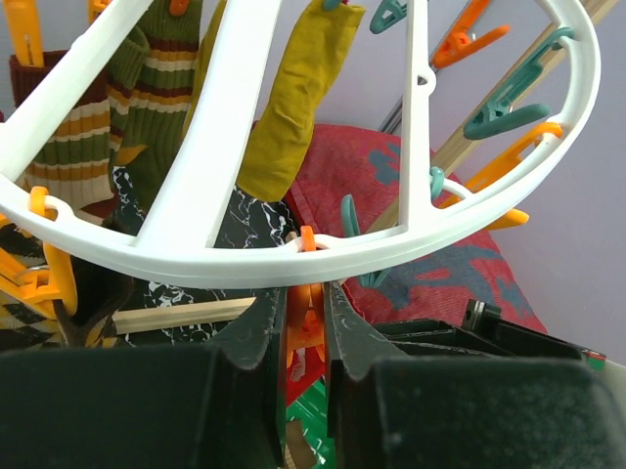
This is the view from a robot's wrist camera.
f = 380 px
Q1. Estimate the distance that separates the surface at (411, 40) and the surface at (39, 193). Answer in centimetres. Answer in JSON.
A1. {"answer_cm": 15.8}

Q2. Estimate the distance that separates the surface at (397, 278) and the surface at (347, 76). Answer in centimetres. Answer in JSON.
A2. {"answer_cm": 42.5}

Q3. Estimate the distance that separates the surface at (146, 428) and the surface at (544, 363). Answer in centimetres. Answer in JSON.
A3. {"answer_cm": 3.5}

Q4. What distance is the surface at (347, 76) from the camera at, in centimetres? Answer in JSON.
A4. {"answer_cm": 75.5}

